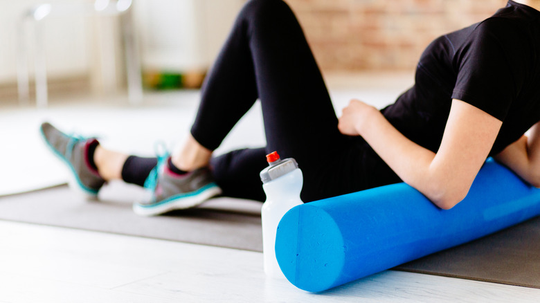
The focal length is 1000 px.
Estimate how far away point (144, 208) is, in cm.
232.5
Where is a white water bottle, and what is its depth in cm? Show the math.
Location: (277, 204)
Endpoints: (267, 274), (284, 160)
Size in pixels = √((284 - 267)² + (274 - 160)²) = 115 px
Physical size ≈ 20.7 cm
Distance from the camera = focal length × physical size / size in pixels = 1000 × 20.7 / 115 = 180.0 cm
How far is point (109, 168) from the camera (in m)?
2.426
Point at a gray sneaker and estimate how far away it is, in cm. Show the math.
Location: (176, 190)
Endpoints: (133, 205), (214, 182)
Size in pixels = √((214 - 133)² + (205 - 182)²) = 84 px
Physical size ≈ 19.3 cm
Distance from the camera = focal length × physical size / size in pixels = 1000 × 19.3 / 84 = 229.8 cm
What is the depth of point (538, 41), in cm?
178.5
